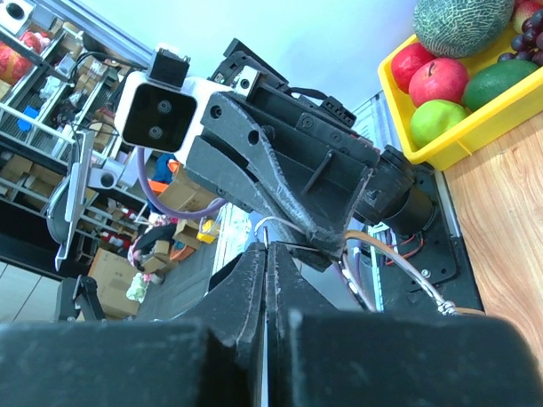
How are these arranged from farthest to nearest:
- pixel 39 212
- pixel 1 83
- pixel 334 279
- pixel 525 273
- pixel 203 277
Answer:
pixel 39 212 → pixel 1 83 → pixel 203 277 → pixel 334 279 → pixel 525 273

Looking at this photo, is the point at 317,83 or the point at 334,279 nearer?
the point at 334,279

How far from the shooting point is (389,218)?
0.47 meters

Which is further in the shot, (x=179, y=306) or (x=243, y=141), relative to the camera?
(x=179, y=306)

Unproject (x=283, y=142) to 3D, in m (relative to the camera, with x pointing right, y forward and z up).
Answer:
(0.006, 0.215, 0.034)

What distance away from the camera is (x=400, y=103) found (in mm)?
578

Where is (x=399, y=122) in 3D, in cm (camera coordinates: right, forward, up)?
(18.4, 54.8, 11.7)

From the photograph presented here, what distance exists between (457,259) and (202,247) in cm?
282.1

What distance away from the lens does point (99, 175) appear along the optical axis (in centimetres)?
69.0

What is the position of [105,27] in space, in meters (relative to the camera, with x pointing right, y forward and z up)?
(-0.288, 0.652, 0.305)

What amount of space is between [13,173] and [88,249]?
116.0 cm

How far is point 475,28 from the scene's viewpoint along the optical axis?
480 millimetres

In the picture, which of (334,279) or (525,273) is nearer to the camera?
(525,273)

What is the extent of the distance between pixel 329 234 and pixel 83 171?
0.49 meters

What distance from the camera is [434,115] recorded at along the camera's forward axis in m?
0.49

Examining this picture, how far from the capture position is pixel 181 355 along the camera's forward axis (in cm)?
3.3

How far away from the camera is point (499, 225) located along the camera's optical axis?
429mm

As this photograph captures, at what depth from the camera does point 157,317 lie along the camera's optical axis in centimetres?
320.8

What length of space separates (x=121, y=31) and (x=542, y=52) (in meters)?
0.63

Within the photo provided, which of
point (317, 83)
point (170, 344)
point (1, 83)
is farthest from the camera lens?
point (1, 83)

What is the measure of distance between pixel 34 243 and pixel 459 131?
4576 mm

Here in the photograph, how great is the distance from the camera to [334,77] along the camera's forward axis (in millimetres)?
713

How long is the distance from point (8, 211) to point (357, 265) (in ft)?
15.18
